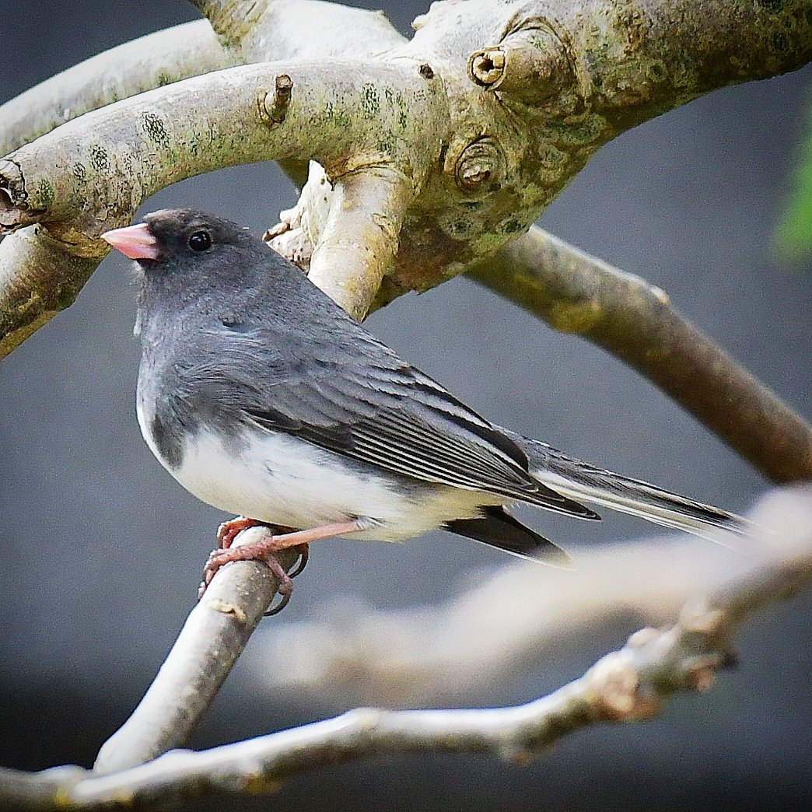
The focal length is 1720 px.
What's the camera-distance offset of pixel (793, 474) beyond pixel (578, 591)?
28.9 cm.
Please estimate how far pixel (193, 251) lies from the bird seen at (330, 413).
5.0 cm.
How far away from the viewer does pixel (677, 68) sit?
38.4 cm.
camera to the bird seen at (330, 413) distance pls
34.8 cm.
